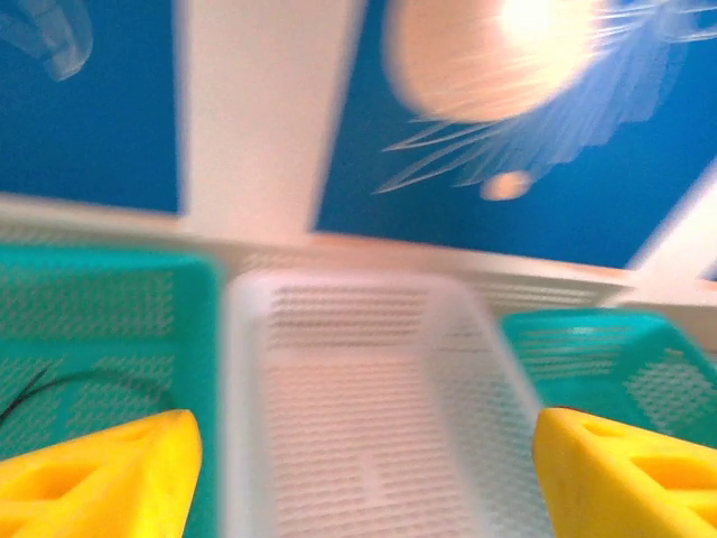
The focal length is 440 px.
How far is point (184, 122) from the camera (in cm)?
36.6
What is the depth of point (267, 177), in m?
0.411
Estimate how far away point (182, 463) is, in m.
0.087
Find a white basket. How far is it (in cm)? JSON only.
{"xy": [359, 337], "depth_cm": 49.9}
